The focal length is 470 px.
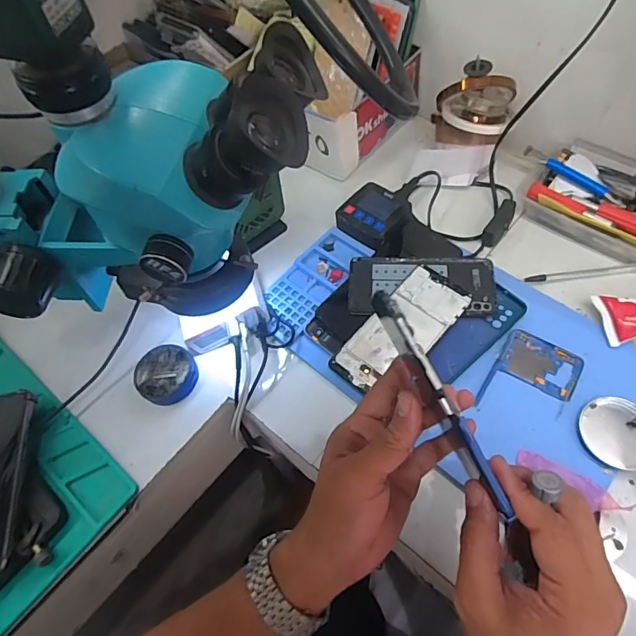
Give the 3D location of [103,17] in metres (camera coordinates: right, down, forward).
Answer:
(-0.288, -0.404, 0.656)

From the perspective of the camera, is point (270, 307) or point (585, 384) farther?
point (270, 307)

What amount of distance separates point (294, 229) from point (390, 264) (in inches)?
8.06

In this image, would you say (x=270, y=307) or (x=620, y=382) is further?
(x=270, y=307)

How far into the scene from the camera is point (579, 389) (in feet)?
1.419

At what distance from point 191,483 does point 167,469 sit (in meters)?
0.072

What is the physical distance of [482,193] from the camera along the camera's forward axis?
1.888 ft

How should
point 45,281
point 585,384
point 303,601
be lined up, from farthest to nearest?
point 585,384 → point 45,281 → point 303,601

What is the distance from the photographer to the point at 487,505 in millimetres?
285

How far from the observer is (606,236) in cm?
50.6

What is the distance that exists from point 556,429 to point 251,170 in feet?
1.138

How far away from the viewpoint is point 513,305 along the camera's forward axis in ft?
1.599

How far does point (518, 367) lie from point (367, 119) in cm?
35.5

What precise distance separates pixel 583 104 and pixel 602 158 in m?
0.067

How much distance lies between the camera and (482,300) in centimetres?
48.7

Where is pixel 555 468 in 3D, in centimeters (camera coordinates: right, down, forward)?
(20.8, 13.2, 40.3)

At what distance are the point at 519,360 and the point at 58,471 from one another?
0.469 meters

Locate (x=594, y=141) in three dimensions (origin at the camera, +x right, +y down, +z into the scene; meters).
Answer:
(0.320, -0.204, 0.537)

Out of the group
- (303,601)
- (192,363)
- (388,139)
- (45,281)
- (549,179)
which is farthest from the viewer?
(388,139)

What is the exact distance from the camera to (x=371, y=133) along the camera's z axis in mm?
617

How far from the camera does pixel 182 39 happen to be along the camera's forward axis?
604mm

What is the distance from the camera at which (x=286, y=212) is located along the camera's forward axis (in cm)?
66.2

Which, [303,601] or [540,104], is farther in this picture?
[540,104]
